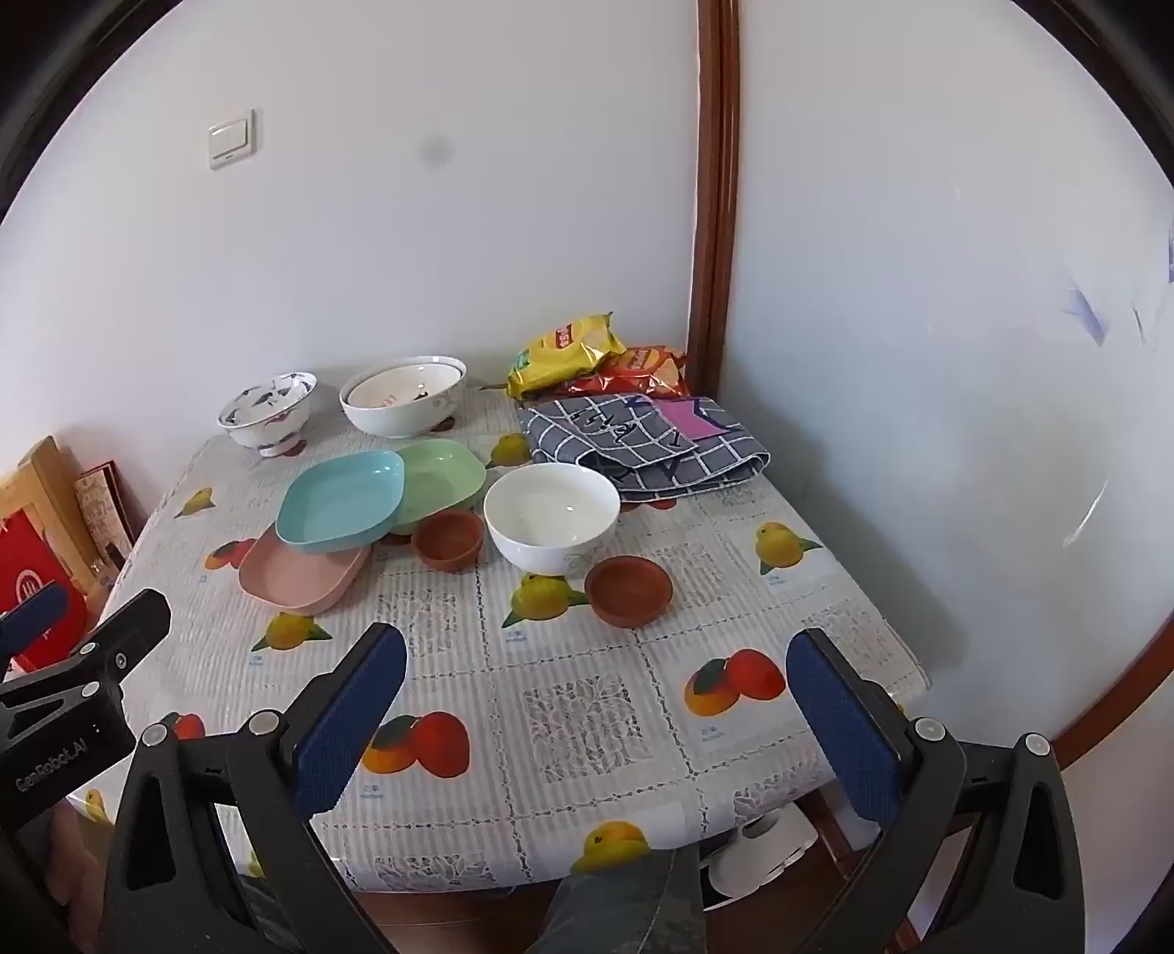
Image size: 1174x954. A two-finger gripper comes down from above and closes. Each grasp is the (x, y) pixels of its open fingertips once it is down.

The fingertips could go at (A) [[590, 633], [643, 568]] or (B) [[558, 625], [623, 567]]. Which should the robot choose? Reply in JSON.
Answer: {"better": "A", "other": "blocked"}

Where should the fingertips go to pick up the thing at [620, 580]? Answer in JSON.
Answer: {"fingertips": [[597, 637], [677, 596]]}

